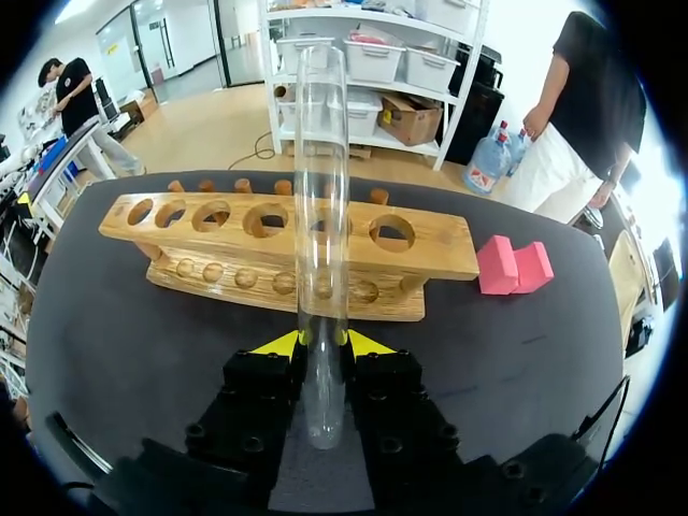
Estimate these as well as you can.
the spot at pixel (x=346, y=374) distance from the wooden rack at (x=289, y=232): 2.6 inches
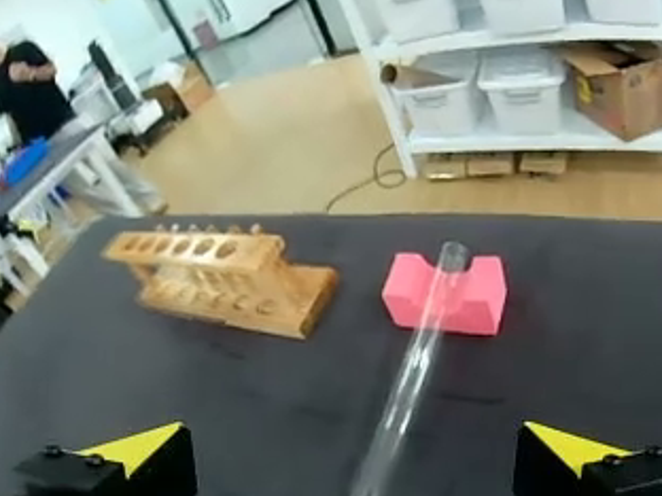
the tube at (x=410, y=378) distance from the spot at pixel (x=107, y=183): 73.7 inches
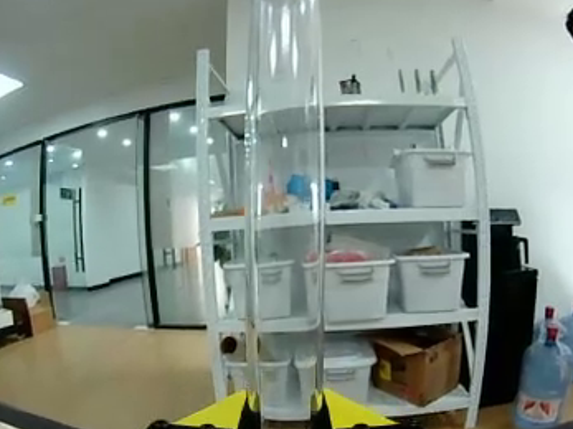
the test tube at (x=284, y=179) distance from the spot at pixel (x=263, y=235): 0.6 inches
